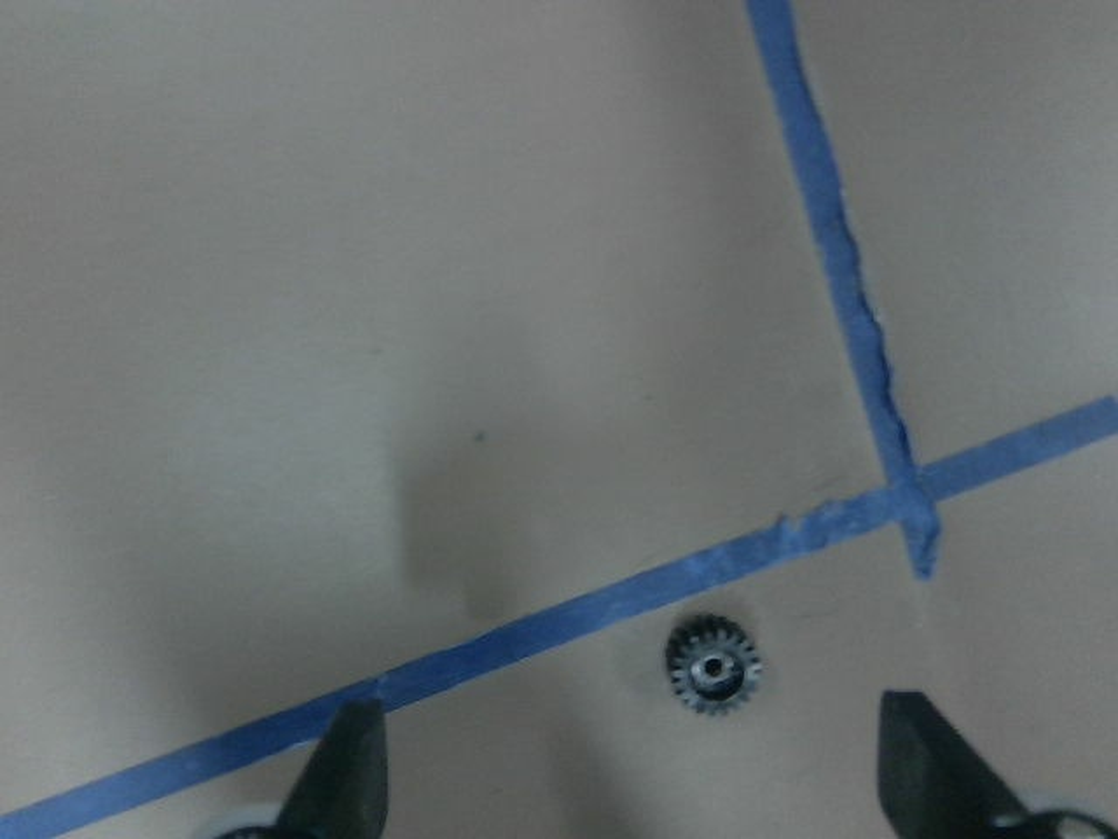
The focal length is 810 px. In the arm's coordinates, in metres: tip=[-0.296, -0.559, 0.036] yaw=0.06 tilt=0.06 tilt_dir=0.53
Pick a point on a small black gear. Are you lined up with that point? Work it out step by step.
Small black gear: pixel (711, 656)
Where the gripper would land: (607, 641)
Offset right in the image ≈ 0.026 m
Offset up in the image ≈ -0.004 m
Image right, in the arm's axes = (cos(yaw), sin(yaw)) = (cos(0.06), sin(0.06)) = (0.998, 0.060)
Image up, in the arm's axes = (-sin(yaw), cos(yaw)) = (-0.060, 0.998)
Move = offset right * image right + offset up * image up = 0.026 * (0.998, 0.060) + (-0.004) * (-0.060, 0.998) = (0.026, -0.002) m
Goal = tip + move = (-0.296, -0.559) + (0.026, -0.002) = (-0.270, -0.561) m
Distance to move = sqrt(0.026^2 + (-0.002)^2) = 0.026 m
Lined up (within 0.02 m)? 0.026 >= 0.02, so no
